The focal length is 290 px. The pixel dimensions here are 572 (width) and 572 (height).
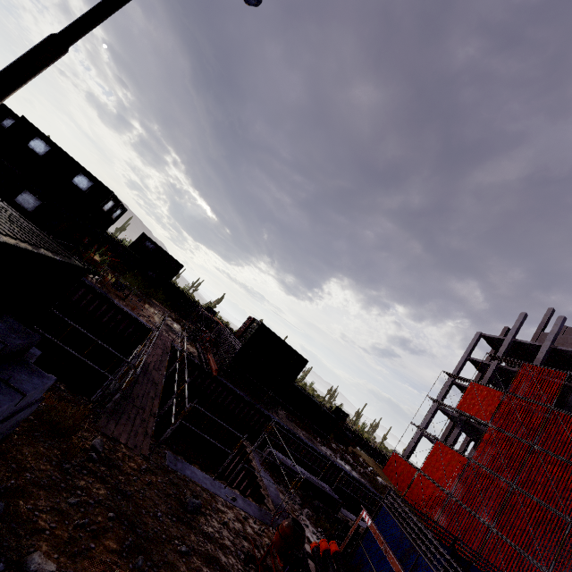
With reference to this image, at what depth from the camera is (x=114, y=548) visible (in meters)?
4.21

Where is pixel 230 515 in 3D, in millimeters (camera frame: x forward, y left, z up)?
(6840, 1336, -5483)

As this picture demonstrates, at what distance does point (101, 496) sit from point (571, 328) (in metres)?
54.8

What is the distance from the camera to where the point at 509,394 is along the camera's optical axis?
30.0m

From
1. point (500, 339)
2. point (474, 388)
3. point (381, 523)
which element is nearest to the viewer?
point (381, 523)

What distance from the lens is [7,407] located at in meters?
3.56

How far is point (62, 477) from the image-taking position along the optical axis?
181 inches

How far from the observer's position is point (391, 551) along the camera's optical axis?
6.25 meters

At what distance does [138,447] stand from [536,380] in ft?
134

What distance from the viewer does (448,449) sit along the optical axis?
30.9 metres

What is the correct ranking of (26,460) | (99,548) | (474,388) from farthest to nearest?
(474,388) > (26,460) > (99,548)

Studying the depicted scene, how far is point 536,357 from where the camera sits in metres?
32.4

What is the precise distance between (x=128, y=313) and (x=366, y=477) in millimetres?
24882

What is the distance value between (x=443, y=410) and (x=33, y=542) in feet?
139

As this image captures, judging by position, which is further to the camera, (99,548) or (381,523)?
(381,523)

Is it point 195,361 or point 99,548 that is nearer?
point 99,548

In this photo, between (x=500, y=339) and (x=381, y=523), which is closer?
(x=381, y=523)

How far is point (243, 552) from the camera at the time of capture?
19.7ft

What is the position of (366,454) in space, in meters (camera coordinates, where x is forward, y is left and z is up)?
(37.47, -10.60, -22.07)

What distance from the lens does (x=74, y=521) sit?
13.6 ft

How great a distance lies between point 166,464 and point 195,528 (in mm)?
1700

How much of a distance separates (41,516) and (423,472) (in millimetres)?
37074

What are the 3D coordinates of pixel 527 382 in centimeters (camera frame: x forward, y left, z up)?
(2959, -2502, -994)
